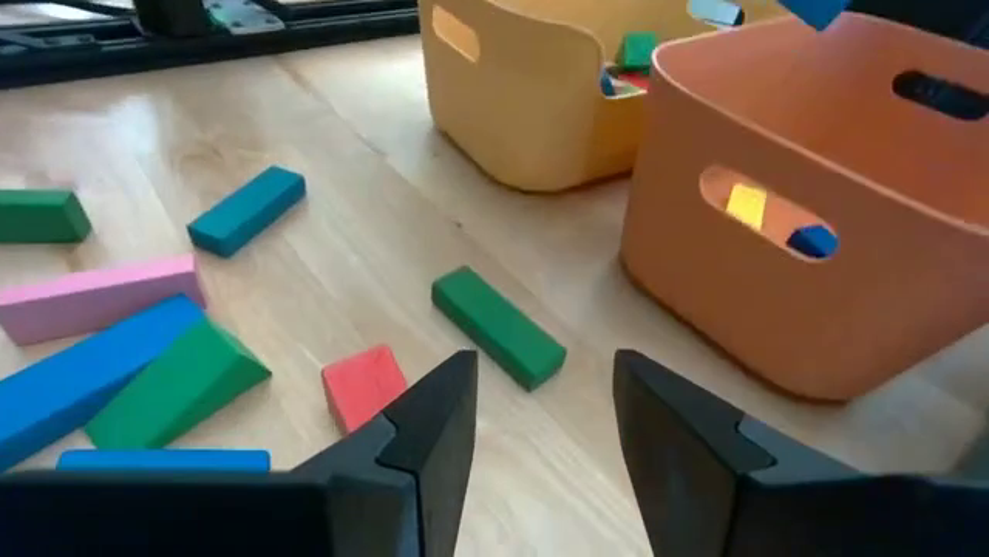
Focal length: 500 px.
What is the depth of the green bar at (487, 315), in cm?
26.0
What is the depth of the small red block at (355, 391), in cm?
19.1
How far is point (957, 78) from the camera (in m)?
0.339
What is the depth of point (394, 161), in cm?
36.3
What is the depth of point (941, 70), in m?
0.343
